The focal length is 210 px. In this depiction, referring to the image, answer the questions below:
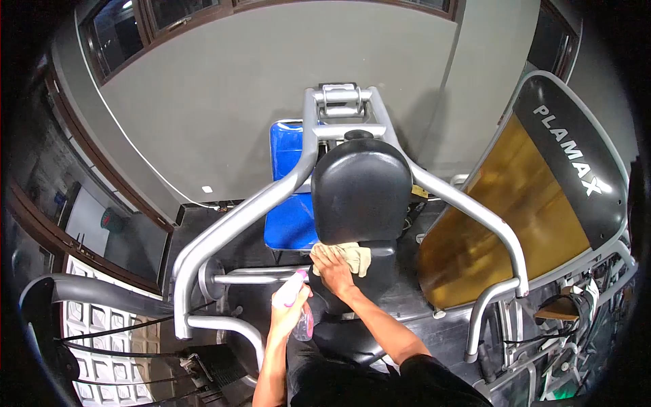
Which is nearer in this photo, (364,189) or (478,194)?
(364,189)

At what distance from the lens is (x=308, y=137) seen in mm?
590

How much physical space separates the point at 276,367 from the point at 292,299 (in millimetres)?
159

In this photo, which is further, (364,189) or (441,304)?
(441,304)

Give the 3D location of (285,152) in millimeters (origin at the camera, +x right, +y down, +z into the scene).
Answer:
(-233, -332, 1186)

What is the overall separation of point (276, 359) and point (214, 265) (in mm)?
933

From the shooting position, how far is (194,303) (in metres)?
0.877

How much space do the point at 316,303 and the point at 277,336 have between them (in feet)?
3.272

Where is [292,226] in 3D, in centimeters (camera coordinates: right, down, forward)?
(-17.0, 9.0, 105.9)

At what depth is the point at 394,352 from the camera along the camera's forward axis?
0.354 meters

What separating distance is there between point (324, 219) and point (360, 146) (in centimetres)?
19.3

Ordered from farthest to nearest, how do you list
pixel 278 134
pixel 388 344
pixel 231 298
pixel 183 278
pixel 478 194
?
1. pixel 231 298
2. pixel 278 134
3. pixel 478 194
4. pixel 183 278
5. pixel 388 344

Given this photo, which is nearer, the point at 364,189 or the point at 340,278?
the point at 364,189

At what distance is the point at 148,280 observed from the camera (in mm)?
1246

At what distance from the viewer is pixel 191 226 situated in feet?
5.452

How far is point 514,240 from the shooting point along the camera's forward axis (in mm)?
423

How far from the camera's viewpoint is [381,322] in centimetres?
41.3

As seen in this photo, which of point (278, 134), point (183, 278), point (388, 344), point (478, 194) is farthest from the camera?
point (278, 134)

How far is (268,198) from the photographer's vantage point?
514mm

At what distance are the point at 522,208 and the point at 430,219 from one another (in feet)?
3.063

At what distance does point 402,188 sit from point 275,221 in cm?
76.2

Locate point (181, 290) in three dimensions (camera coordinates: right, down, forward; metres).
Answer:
(-0.376, 0.214, 0.419)

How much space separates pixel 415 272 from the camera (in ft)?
4.541
